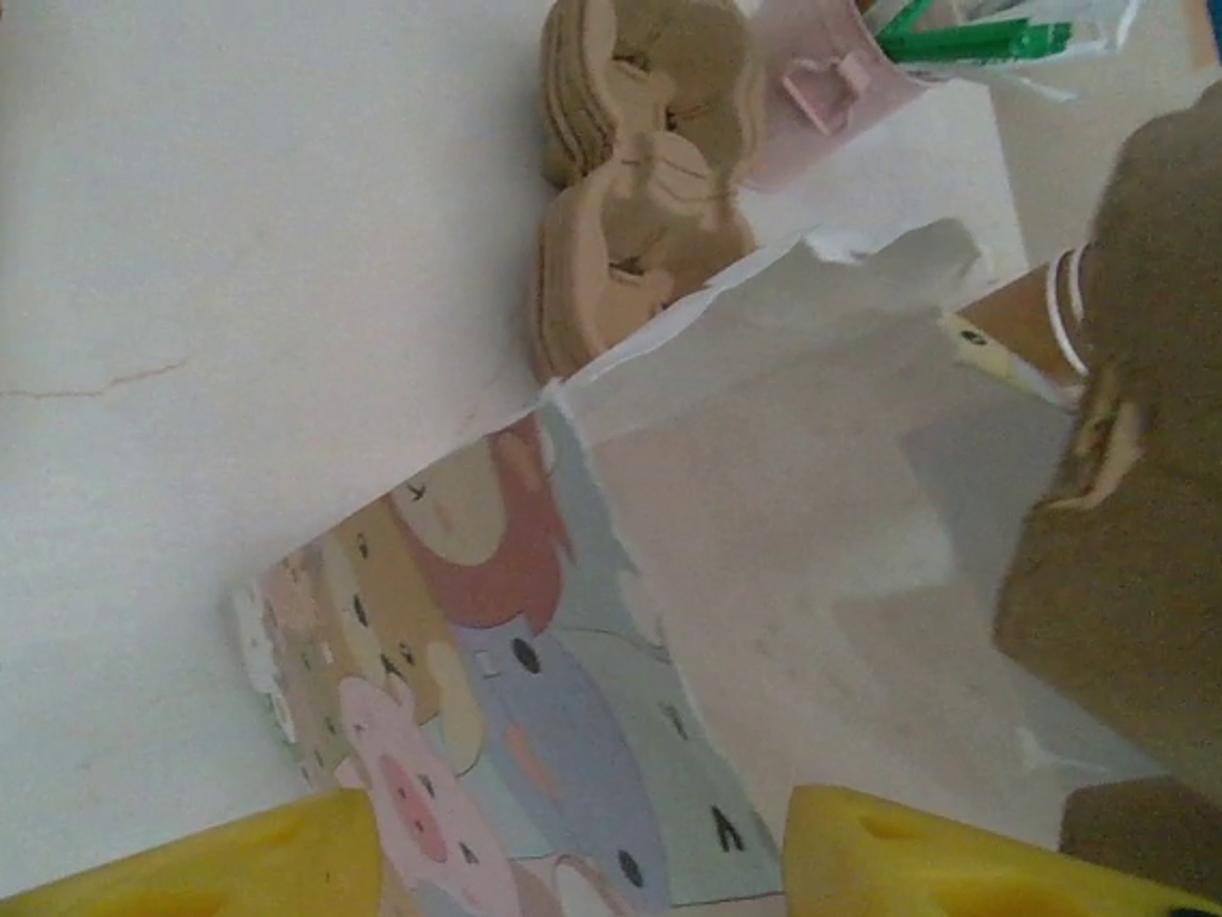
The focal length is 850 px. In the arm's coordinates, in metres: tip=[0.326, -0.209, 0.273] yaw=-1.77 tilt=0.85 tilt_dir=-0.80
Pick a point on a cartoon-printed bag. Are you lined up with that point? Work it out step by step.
Cartoon-printed bag: at (534, 754)
Going straight down, the gripper lands at: (200, 749)
Error right in the picture ≈ 0.027 m
Error up in the picture ≈ 0.006 m
Picture right, in the arm's axes = (cos(yaw), sin(yaw)) = (cos(-1.77), sin(-1.77)) = (-0.198, -0.980)
Picture up, in the arm's axes = (-sin(yaw), cos(yaw)) = (0.980, -0.198)
Move = error right × picture right + error up × picture up = 0.027 × (-0.198, -0.980) + 0.006 × (0.980, -0.198) = (0.001, -0.028) m
Goal = tip + move = (0.326, -0.209) + (0.001, -0.028) = (0.327, -0.237) m
Distance to move = √(0.001² + (-0.028)²) = 0.028 m
Lined up (within 0.02 m)? 0.028 ≥ 0.02, so no
